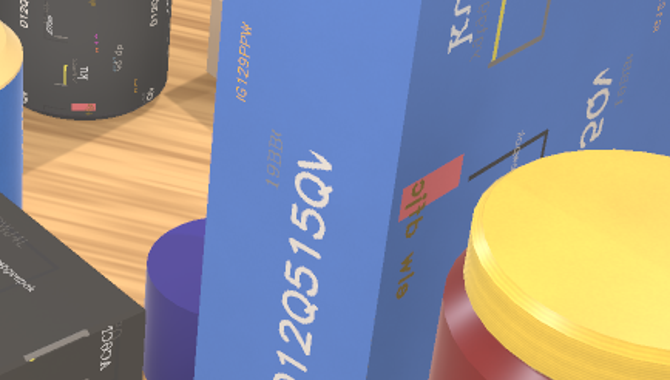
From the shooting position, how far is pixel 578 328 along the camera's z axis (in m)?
0.32

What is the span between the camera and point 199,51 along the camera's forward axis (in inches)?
27.55

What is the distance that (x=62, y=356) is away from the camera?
1.004ft

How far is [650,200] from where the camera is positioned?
1.191 ft

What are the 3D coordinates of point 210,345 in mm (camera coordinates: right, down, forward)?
(-33, 41, 460)

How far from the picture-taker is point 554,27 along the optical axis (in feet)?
1.39

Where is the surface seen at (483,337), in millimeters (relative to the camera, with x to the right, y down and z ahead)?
(30, 29, 344)

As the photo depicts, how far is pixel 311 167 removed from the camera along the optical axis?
1.343ft

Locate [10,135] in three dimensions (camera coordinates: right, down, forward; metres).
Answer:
(-0.078, -0.013, 0.421)

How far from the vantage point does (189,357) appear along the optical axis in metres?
0.51

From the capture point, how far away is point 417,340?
0.44 metres

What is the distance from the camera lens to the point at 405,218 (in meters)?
0.40
